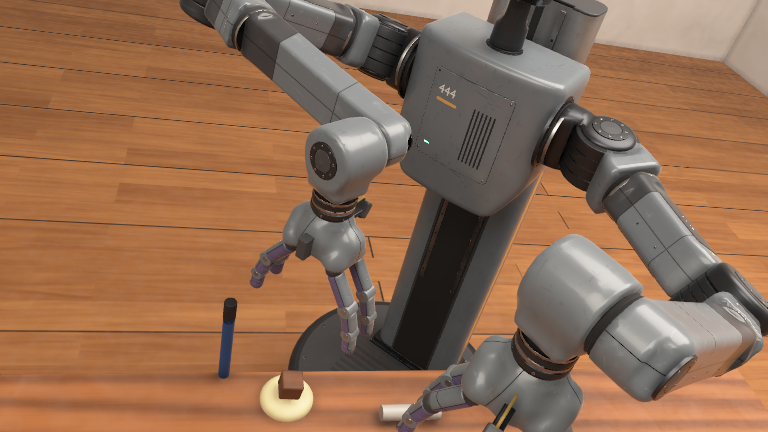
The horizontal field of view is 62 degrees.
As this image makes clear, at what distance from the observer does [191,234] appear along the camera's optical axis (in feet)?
7.944

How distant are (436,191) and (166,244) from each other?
143.5 cm

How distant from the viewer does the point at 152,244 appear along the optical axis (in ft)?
7.662

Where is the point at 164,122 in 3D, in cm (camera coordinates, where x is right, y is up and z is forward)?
(-102.9, 43.8, 297.3)

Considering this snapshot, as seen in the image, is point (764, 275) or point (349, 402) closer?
point (349, 402)

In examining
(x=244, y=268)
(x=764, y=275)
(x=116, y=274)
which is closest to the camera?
(x=116, y=274)

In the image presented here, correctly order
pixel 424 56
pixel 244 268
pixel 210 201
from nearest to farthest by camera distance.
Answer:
pixel 424 56, pixel 244 268, pixel 210 201

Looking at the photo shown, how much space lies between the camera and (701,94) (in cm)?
481.8

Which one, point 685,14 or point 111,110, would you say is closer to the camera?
point 111,110

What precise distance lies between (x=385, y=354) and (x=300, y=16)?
1.055m

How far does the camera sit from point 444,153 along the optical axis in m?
1.202

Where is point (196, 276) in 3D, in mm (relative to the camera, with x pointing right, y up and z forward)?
(-667, -215, 2258)

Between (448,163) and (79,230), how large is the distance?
166.2cm

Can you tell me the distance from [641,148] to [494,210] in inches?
11.43

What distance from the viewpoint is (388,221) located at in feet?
9.019

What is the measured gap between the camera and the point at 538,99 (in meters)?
1.066

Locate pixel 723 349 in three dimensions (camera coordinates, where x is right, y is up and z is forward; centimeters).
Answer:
(30.8, -12.1, 57.6)

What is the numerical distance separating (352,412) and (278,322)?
1179 mm

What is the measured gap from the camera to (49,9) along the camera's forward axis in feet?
11.856

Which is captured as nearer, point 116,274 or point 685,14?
point 116,274

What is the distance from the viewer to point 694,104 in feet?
15.169

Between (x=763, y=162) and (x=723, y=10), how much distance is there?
1824 millimetres

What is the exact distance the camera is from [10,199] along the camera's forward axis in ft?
7.740
